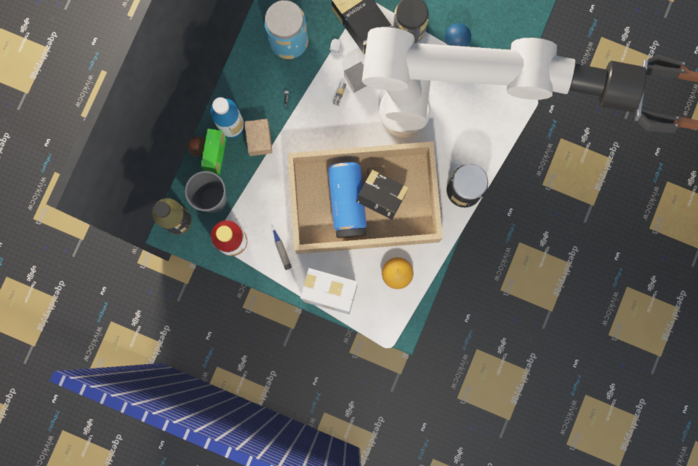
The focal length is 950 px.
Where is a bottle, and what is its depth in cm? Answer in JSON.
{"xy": [171, 216], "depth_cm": 185.2}
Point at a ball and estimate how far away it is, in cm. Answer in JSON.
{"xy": [458, 35], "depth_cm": 198.3}
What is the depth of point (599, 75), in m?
1.672
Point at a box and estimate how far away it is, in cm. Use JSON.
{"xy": [213, 151], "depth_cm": 194.3}
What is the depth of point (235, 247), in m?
1.893
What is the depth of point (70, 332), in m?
2.771
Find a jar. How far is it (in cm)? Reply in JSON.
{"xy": [411, 17], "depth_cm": 193.6}
